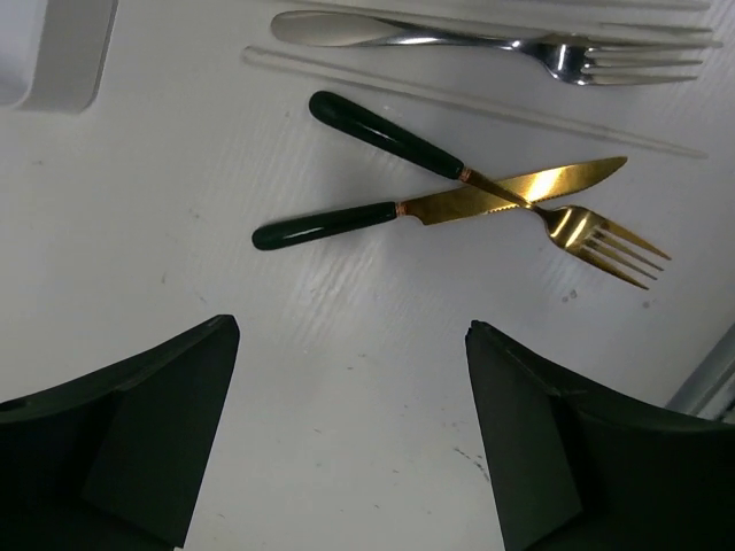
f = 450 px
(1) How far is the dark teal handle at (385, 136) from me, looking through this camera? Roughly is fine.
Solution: about 0.22 m
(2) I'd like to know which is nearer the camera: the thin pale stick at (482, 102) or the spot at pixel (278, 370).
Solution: the thin pale stick at (482, 102)
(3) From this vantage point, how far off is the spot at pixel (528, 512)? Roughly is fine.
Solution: about 0.09 m
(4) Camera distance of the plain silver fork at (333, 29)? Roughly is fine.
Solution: about 0.22 m
